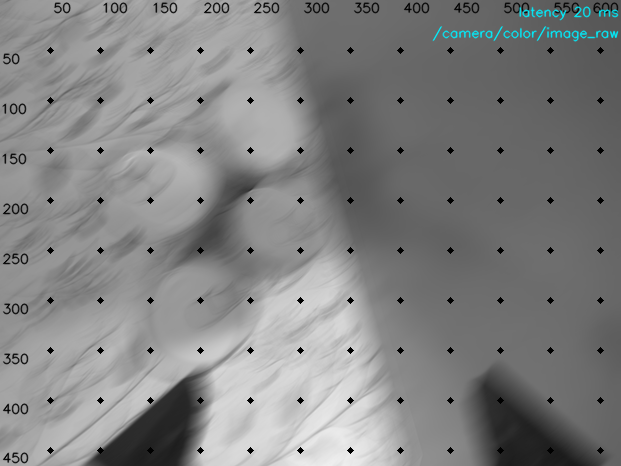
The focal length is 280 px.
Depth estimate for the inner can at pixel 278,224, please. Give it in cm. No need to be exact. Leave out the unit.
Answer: 23
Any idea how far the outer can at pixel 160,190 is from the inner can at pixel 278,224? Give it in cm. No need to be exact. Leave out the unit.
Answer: 9
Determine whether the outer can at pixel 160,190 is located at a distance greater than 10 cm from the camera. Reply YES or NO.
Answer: YES.
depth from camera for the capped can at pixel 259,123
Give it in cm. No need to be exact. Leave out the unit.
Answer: 23
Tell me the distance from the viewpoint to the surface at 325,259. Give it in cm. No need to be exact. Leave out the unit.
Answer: 30
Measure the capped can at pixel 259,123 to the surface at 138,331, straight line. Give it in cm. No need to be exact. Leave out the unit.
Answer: 16
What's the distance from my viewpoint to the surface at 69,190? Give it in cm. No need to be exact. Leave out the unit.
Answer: 28
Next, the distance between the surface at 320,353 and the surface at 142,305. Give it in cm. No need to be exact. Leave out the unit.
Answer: 15
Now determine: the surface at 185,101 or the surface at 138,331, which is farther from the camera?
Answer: surface at 185,101
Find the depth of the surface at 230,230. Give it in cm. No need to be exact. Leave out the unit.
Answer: 29
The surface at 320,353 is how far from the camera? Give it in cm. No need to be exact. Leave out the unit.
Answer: 27
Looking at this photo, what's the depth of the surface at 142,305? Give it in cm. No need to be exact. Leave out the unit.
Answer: 21
